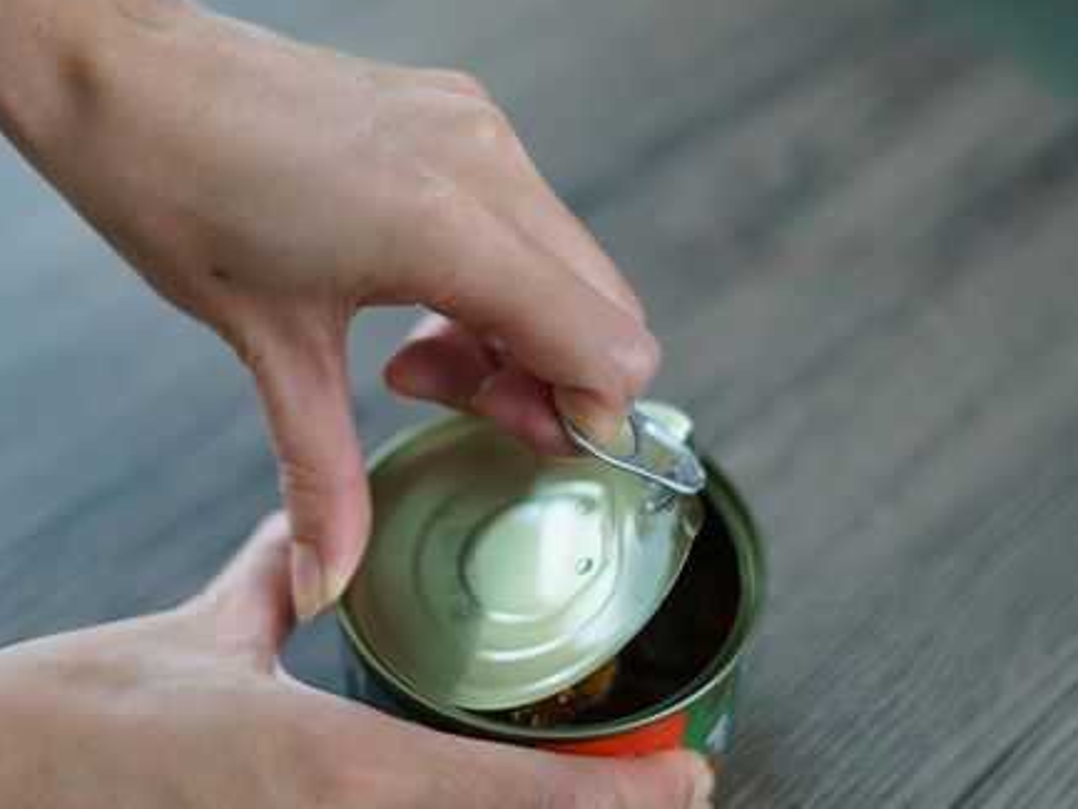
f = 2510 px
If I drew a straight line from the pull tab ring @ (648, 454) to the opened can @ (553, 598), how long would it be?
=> 39mm
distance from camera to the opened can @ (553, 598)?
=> 494mm
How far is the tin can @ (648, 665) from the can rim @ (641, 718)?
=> 57mm
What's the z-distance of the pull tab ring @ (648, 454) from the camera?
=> 513mm
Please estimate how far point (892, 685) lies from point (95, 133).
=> 210mm
